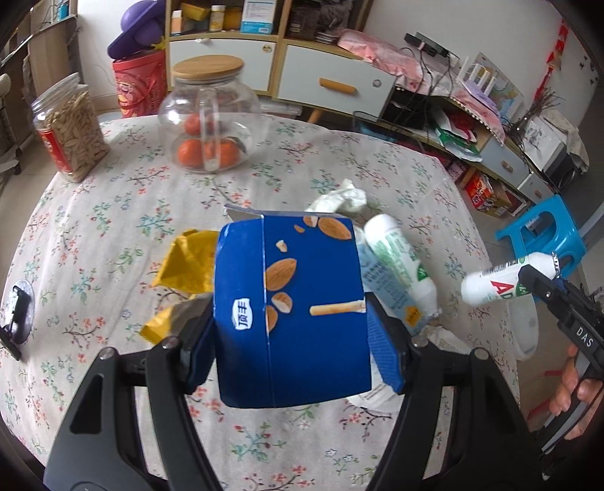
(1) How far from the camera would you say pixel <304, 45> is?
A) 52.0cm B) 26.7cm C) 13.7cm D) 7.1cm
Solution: A
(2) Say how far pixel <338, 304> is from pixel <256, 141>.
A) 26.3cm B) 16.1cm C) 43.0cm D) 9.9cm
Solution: A
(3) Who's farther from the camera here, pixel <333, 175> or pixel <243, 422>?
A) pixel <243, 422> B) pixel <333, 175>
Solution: B
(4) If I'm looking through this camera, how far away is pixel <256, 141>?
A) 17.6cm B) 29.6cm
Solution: B
